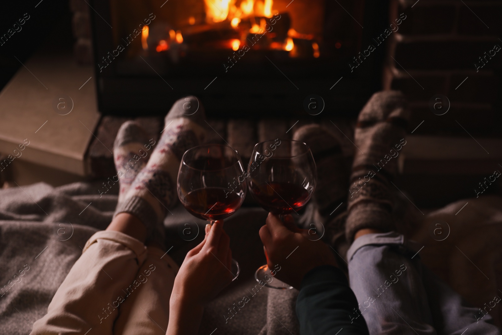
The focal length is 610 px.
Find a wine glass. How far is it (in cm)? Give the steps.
Location: (281, 185)
Opposite edges: (270, 287), (285, 140)
Apparent span = √((285 − 270)² + (287 − 140)²) = 148 px
True span ≈ 20.3 cm
Distance = focal length × true span / apparent span = 610 × 20.3 / 148 = 83.7 cm
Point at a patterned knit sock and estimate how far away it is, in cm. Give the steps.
Location: (375, 161)
Opposite edges: (351, 240), (389, 91)
Apparent span = √((389 − 351)² + (240 − 91)²) = 154 px
True span ≈ 31.1 cm
Distance = focal length × true span / apparent span = 610 × 31.1 / 154 = 123.2 cm
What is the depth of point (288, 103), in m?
1.454
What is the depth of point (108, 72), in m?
1.415
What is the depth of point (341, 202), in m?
1.177
